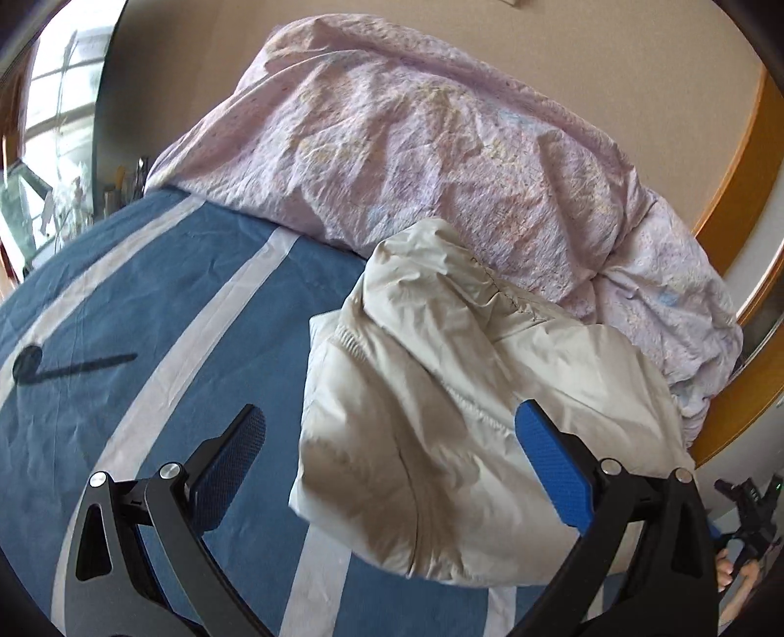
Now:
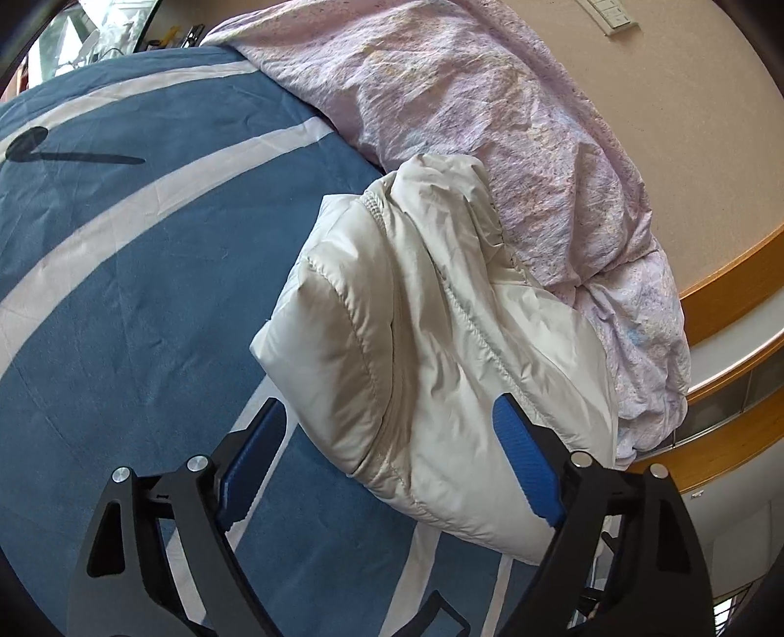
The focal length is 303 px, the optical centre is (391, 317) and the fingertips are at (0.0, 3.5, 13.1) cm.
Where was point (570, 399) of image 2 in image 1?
[603, 434]
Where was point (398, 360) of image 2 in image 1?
[416, 481]
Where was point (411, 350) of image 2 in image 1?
[426, 465]
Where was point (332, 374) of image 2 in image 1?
[358, 524]
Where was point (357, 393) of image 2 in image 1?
[385, 527]
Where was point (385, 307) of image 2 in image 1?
[386, 450]
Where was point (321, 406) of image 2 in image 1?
[360, 544]
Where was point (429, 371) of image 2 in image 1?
[448, 477]
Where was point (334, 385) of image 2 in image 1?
[363, 530]
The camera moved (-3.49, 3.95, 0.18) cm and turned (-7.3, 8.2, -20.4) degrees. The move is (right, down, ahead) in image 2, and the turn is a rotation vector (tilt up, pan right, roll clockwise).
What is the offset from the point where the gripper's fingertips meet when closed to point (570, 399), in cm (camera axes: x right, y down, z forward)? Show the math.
Same point in image 1: (603, 434)
Lens distortion: too large to triangulate
Estimated depth ≈ 16.1 cm
Right of the camera ≈ 11.2 cm
Down from the camera ≈ 5.1 cm
Offset = (right, down, depth) − fingertips = (11.2, 5.1, 16.1) − (0.0, 3.5, 13.1) = (11.2, 1.6, 3.0) cm
Would the fingertips close on that exact spot? no
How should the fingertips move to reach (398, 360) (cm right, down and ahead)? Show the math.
Same point in image 1: (416, 481)
Lens distortion: large, but it mostly cancels out here
With the camera's turn undone = (416, 481) rotated by (7.3, -8.2, 20.4) degrees = (324, 427)
Disparity in x = 324 − 398 = -74 px
Pixels from centre = 324 − 391 = -67 px
Depth = (focal length × move right − pixels from centre × move ahead) ÷ disparity = (303 × (-3.49) − (-67) × 0.18) ÷ (-74) = (-1057.47 − (-12.06)) ÷ (-74) = -1045.41 ÷ (-74) = 14.1 cm
Right of the camera = (x − centre x) × depth ÷ focal length = (398 − 391) × 14.1 ÷ 303 = 0.3 cm
Down from the camera = (y − centre y) × depth ÷ focal length = (360 − 317) × 14.1 ÷ 303 = 2.0 cm
Offset = (right, down, depth) − fingertips = (0.3, 2.0, 14.1) − (0.0, 3.5, 13.1) = (0.3, -1.5, 1.0) cm
Would the fingertips close on that exact spot? maybe
